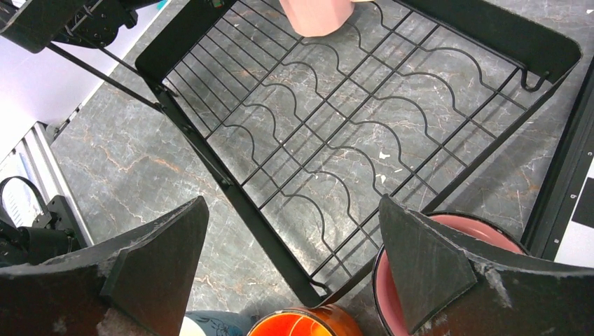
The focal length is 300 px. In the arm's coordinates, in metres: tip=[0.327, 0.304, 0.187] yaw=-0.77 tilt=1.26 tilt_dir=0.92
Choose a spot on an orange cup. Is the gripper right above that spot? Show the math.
Orange cup: pixel (326, 321)
Spot straight below the gripper: (356, 242)
Error right in the picture: about -0.014 m
Error up in the picture: about -0.065 m
Picture right, in the arm's axes = (cos(yaw), sin(yaw)) = (cos(-0.77), sin(-0.77)) = (0.718, -0.696)
Picture up, in the arm's axes = (-sin(yaw), cos(yaw)) = (0.696, 0.718)
Move = error right * picture right + error up * picture up = -0.014 * (0.718, -0.696) + (-0.065) * (0.696, 0.718) = (-0.055, -0.037) m
New position = tip + move = (0.327, 0.304) + (-0.055, -0.037) = (0.272, 0.267) m
Length of the move = sqrt((-0.055)^2 + (-0.037)^2) = 0.066 m
Lined up (within 0.02 m)? 0.066 >= 0.02, so no
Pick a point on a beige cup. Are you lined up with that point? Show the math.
Beige cup: pixel (316, 17)
Spot straight below the gripper: (356, 242)
Error right in the picture: about -0.017 m
Error up in the picture: about 0.236 m
Picture right, in the arm's axes = (cos(yaw), sin(yaw)) = (cos(-0.77), sin(-0.77)) = (0.718, -0.696)
Picture up, in the arm's axes = (-sin(yaw), cos(yaw)) = (0.696, 0.718)
Move = error right * picture right + error up * picture up = -0.017 * (0.718, -0.696) + 0.236 * (0.696, 0.718) = (0.152, 0.181) m
New position = tip + move = (0.327, 0.304) + (0.152, 0.181) = (0.479, 0.485) m
Length of the move = sqrt(0.152^2 + 0.181^2) = 0.236 m
Lined up (within 0.02 m)? 0.236 >= 0.02, so no
